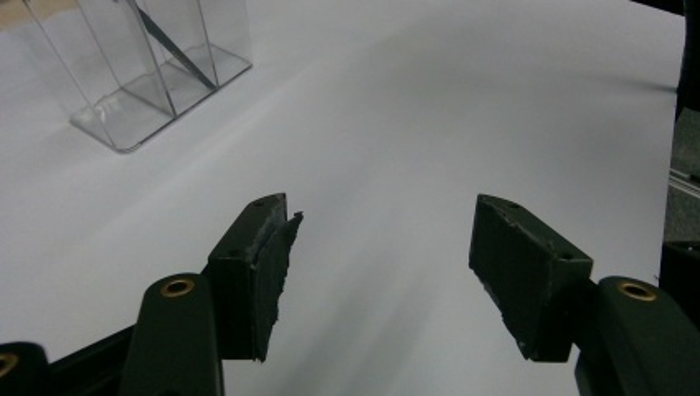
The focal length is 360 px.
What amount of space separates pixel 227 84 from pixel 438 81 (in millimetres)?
172

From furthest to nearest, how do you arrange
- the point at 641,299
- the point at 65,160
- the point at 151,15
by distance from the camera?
the point at 65,160 > the point at 151,15 > the point at 641,299

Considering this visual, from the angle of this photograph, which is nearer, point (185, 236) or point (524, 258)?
point (524, 258)

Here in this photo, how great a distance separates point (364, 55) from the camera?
316 millimetres

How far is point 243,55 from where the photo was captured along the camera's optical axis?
0.28 m

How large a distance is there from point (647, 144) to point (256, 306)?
0.33 meters

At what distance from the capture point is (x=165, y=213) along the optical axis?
204 millimetres

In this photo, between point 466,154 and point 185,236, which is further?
point 466,154

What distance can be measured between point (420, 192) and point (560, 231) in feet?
0.29

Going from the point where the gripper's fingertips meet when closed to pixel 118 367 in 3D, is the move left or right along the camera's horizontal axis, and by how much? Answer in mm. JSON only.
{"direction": "left", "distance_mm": 50}

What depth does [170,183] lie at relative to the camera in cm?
21.7

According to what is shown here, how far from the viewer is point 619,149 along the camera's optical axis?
0.893ft

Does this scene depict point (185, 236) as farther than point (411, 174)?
No

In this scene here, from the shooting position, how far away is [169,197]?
21.1 centimetres

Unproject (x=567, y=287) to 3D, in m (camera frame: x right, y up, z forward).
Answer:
(0.043, -0.018, 0.070)

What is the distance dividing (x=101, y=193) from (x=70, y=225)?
23mm

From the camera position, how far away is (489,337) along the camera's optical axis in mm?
178

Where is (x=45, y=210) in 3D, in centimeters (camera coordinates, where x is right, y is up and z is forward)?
(-17.1, -0.7, 19.9)

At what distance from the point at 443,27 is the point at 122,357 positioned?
379mm

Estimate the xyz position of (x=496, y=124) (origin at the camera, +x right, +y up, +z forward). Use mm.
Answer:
(112, 57, 276)

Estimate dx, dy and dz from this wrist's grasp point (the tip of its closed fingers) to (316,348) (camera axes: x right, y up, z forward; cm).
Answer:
(-2.6, -6.3, 5.4)

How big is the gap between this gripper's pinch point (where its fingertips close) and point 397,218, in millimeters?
104

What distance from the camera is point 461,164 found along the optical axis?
9.76 inches

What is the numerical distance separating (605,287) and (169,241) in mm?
194

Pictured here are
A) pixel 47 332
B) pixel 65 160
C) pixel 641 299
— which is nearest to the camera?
pixel 641 299

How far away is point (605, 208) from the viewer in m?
0.23

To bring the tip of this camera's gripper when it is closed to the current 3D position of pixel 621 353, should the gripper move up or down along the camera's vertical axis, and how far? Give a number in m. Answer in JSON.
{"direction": "down", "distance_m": 0.017}
